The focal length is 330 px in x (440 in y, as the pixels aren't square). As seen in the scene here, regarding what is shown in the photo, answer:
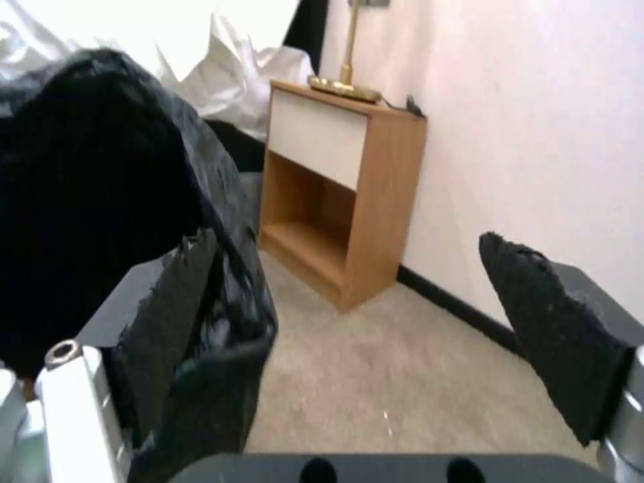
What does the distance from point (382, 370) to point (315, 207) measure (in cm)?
64.9

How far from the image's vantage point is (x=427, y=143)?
3.470 feet

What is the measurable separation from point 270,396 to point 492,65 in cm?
87.9

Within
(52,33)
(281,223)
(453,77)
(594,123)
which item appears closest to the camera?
(52,33)

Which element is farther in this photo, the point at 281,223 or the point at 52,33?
the point at 281,223

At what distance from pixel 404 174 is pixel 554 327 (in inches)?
37.43

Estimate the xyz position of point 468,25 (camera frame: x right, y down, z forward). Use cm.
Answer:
(42.3, -47.3, 94.2)

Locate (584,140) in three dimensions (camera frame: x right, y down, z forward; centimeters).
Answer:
(63.9, -18.8, 79.1)

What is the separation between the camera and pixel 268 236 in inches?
44.60

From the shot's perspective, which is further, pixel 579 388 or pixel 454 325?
pixel 454 325

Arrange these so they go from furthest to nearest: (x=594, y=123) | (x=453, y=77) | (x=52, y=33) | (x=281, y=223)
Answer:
1. (x=281, y=223)
2. (x=453, y=77)
3. (x=594, y=123)
4. (x=52, y=33)

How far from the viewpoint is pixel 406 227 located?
43.60 inches

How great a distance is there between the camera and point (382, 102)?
1042 millimetres

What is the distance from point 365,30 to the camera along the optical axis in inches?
46.25

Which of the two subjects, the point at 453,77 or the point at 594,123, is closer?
the point at 594,123

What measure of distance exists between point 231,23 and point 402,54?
559 mm

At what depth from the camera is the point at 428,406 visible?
2.378 ft

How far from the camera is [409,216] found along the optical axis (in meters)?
1.11

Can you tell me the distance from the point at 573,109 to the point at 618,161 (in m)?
0.14

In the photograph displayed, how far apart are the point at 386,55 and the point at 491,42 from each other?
342 mm

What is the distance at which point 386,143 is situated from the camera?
0.89m

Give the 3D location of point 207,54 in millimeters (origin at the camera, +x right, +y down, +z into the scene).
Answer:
(-293, -361, 827)

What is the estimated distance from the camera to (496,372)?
85.6 centimetres
